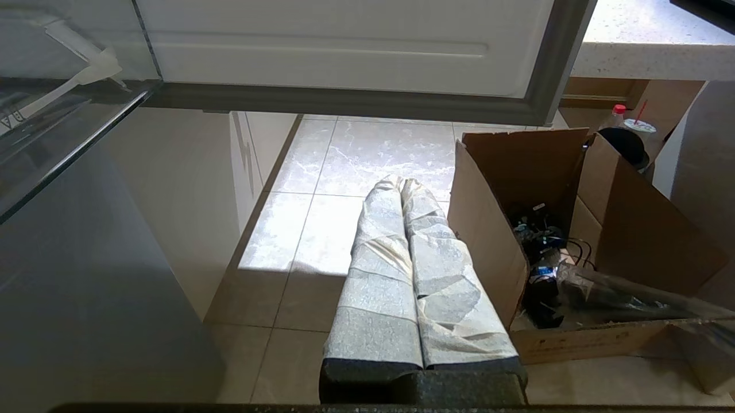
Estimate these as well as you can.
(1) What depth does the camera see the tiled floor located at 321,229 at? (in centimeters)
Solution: 141.9
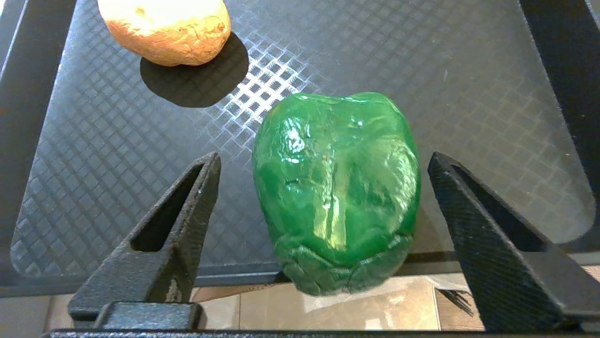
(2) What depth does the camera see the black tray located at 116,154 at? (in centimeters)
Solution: 22.4
